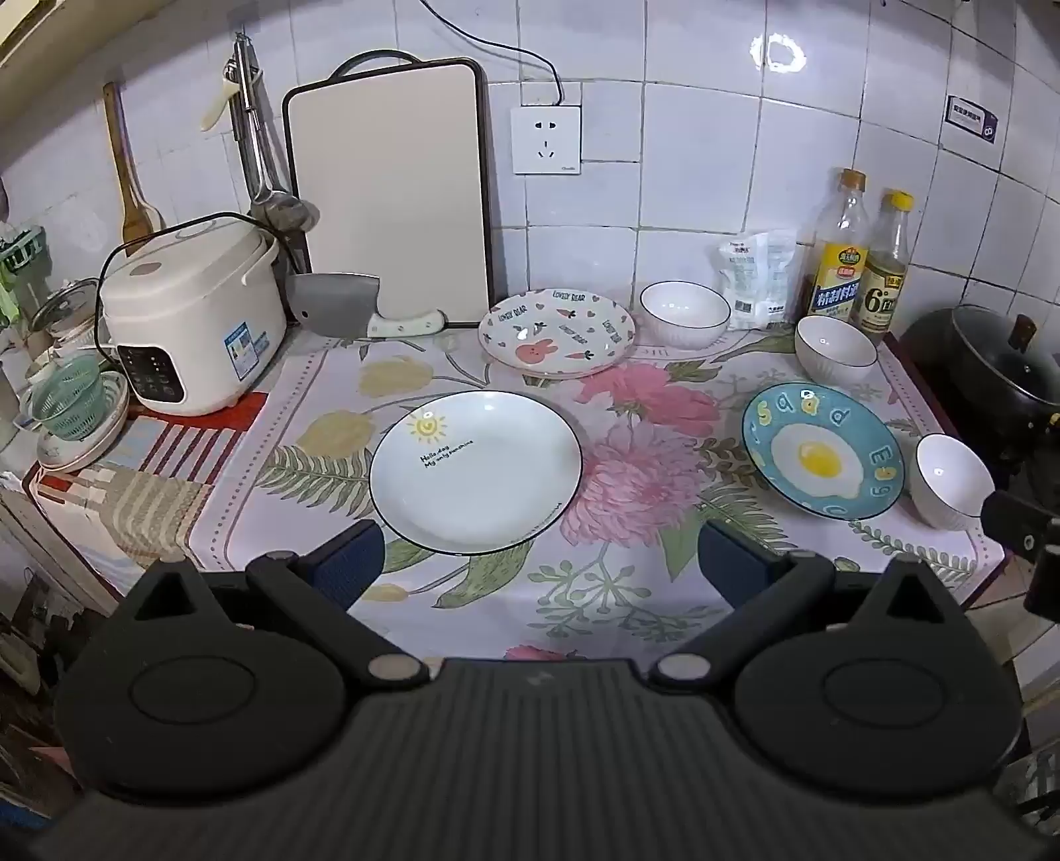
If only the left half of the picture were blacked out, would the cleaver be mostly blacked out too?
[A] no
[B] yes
B
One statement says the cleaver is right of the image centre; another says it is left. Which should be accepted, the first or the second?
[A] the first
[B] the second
B
